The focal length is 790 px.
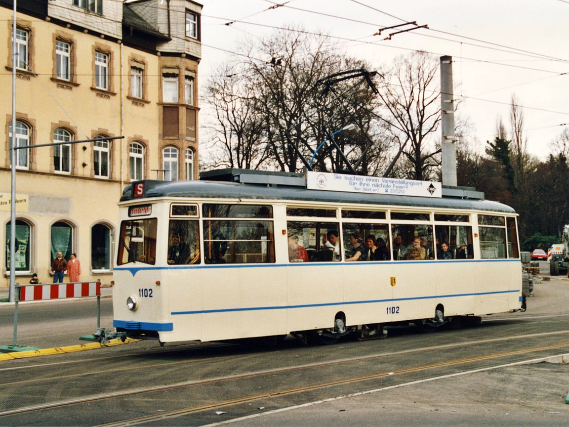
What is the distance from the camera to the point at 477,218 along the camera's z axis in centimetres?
1840

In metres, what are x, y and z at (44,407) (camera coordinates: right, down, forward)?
(-2.58, 2.09, 8.47)

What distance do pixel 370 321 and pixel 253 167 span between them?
112 feet

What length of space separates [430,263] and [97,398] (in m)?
9.52

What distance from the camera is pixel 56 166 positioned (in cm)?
3461

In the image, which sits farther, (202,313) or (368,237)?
(368,237)

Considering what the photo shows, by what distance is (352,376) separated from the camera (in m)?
10.7

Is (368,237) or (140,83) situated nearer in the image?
(368,237)

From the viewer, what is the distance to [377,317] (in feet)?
51.6

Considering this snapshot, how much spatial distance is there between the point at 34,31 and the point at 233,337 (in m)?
24.5

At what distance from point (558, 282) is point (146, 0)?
86.3ft

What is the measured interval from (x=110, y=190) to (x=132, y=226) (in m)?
24.4

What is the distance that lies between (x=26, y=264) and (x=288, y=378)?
82.4 ft

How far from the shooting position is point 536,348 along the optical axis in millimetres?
13864

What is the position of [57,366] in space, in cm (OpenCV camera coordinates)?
(-347, 233, 1204)

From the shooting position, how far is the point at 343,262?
15017 mm

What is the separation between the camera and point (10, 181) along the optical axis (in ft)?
105

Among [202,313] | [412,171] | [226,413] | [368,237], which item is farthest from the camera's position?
[412,171]

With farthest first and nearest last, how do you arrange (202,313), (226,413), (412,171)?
1. (412,171)
2. (202,313)
3. (226,413)

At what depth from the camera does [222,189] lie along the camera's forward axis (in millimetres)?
13195

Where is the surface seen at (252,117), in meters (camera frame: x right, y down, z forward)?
(-1.96, -5.91, 48.64)

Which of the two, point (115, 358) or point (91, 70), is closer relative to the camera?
point (115, 358)

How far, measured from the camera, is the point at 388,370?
11.3 metres
